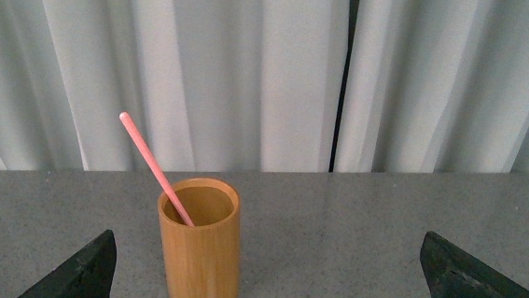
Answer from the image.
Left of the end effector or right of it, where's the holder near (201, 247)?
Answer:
left
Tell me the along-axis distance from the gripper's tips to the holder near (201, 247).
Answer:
7 inches
